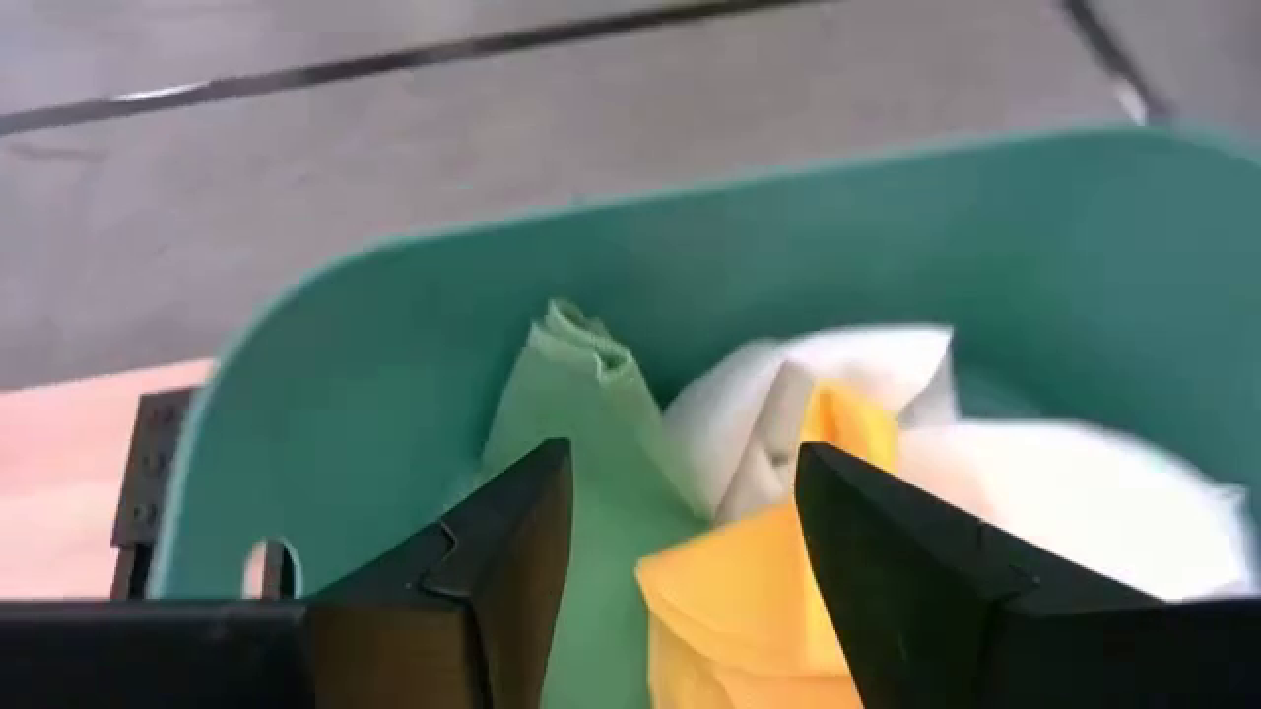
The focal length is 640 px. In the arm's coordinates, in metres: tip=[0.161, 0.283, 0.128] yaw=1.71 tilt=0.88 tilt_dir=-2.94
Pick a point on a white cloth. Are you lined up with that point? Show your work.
White cloth: at (891, 355)
Going straight down, the gripper lands at: (691, 563)
Gap right in the image ≈ 0.057 m
Gap up in the image ≈ 0.053 m
Image right, in the arm's axes = (cos(yaw), sin(yaw)) = (cos(1.71), sin(1.71)) = (-0.139, 0.990)
Image up, in the arm's axes = (-sin(yaw), cos(yaw)) = (-0.990, -0.139)
Move = gap right * image right + gap up * image up = 0.057 * (-0.139, 0.990) + 0.053 * (-0.990, -0.139) = (-0.060, 0.049) m
New position = tip + move = (0.161, 0.283) + (-0.060, 0.049) = (0.101, 0.332) m
Distance to move = sqrt((-0.060)^2 + 0.049^2) = 0.077 m
Lined up (within 0.02 m)? 0.077 >= 0.02, so no
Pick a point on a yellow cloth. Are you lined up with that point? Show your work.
Yellow cloth: at (761, 591)
Going straight down, the gripper lands at: (691, 563)
Gap right in the image ≈ 0.016 m
Gap up in the image ≈ -0.009 m
Image right, in the arm's axes = (cos(yaw), sin(yaw)) = (cos(1.71), sin(1.71)) = (-0.139, 0.990)
Image up, in the arm's axes = (-sin(yaw), cos(yaw)) = (-0.990, -0.139)
Move = gap right * image right + gap up * image up = 0.016 * (-0.139, 0.990) + (-0.009) * (-0.990, -0.139) = (0.007, 0.017) m
New position = tip + move = (0.161, 0.283) + (0.007, 0.017) = (0.168, 0.300) m
Distance to move = sqrt(0.007^2 + 0.017^2) = 0.018 m
Lined up (within 0.02 m)? 0.018 < 0.02, so yes
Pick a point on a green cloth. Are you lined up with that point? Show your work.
Green cloth: at (574, 422)
Going straight down, the gripper lands at: (691, 563)
Gap right in the image ≈ -0.034 m
Gap up in the image ≈ 0.042 m
Image right, in the arm's axes = (cos(yaw), sin(yaw)) = (cos(1.71), sin(1.71)) = (-0.139, 0.990)
Image up, in the arm's axes = (-sin(yaw), cos(yaw)) = (-0.990, -0.139)
Move = gap right * image right + gap up * image up = -0.034 * (-0.139, 0.990) + 0.042 * (-0.990, -0.139) = (-0.037, -0.039) m
New position = tip + move = (0.161, 0.283) + (-0.037, -0.039) = (0.124, 0.244) m
Distance to move = sqrt((-0.037)^2 + (-0.039)^2) = 0.054 m
Lined up (within 0.02 m)? 0.054 >= 0.02, so no
